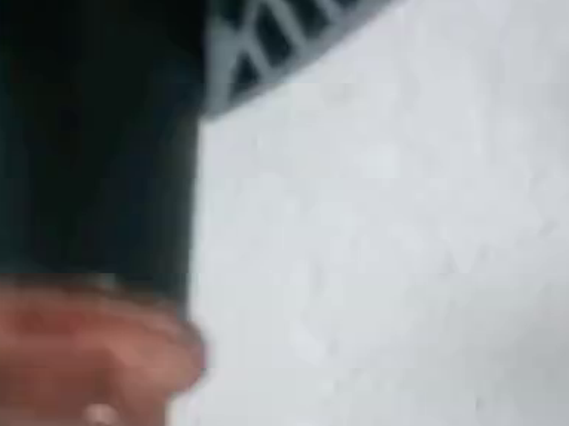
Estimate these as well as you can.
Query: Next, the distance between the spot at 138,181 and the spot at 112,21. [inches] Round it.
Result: 1 in.
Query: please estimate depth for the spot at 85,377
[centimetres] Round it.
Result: 9 cm.
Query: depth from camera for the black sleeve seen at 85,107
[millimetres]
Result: 99 mm.
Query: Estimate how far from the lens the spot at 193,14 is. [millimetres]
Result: 117 mm.
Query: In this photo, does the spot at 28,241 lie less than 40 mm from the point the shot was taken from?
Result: No.
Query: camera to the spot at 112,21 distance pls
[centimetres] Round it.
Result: 11 cm.
